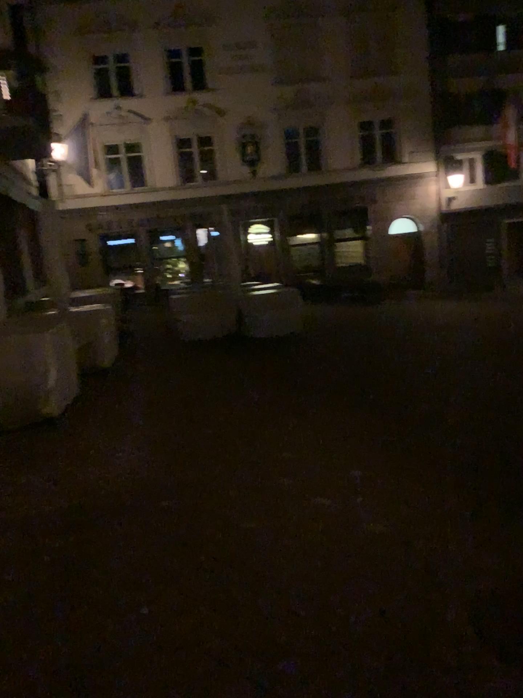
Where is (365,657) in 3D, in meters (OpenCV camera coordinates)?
(0.41, 1.24, 2.27)

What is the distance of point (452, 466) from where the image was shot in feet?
13.8

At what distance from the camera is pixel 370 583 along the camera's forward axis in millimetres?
2773

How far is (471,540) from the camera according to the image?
3.18 m

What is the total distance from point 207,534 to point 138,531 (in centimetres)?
40

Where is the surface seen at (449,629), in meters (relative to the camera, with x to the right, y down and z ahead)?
(0.79, 1.20, 2.42)

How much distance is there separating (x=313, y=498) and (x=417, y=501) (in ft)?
2.14

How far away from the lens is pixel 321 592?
271cm

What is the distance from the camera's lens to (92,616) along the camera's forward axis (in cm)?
257

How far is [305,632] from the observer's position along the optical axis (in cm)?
243

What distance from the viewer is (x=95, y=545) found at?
10.5ft

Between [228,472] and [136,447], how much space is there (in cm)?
97

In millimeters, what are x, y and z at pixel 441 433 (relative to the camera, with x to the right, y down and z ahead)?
(1519, 773, 4859)

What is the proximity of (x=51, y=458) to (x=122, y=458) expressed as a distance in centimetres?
56

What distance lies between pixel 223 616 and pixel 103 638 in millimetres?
510

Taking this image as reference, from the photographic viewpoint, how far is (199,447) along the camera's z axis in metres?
4.77

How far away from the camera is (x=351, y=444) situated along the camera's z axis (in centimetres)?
475
